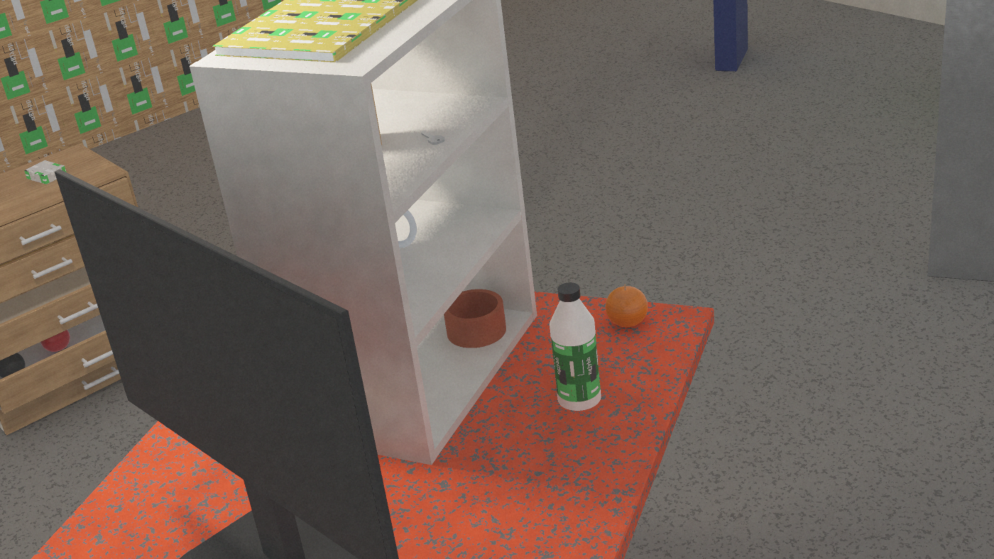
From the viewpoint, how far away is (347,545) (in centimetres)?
135.4

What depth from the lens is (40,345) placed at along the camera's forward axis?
11.102 feet

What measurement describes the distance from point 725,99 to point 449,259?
9.678 feet

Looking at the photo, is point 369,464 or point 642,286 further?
point 642,286

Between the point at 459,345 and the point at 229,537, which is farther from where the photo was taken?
the point at 459,345

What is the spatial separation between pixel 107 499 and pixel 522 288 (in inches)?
26.74

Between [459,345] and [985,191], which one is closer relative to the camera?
[459,345]

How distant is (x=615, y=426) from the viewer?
1.730 m

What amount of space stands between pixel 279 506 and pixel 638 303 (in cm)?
66.5

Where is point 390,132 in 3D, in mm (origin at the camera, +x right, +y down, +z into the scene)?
(-145, -201, 1734)

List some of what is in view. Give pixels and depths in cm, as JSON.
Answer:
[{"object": "key", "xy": [433, 138], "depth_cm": 169.0}]

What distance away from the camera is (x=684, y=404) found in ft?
9.920

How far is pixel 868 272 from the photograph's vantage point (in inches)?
135.30

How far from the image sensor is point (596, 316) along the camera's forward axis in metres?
1.975

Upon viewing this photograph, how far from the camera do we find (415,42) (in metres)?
1.527

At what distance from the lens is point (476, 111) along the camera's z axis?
176.3 centimetres

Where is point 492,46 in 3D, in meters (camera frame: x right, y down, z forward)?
(-0.006, -0.324, 1.760)

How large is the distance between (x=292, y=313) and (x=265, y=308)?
4.9 cm
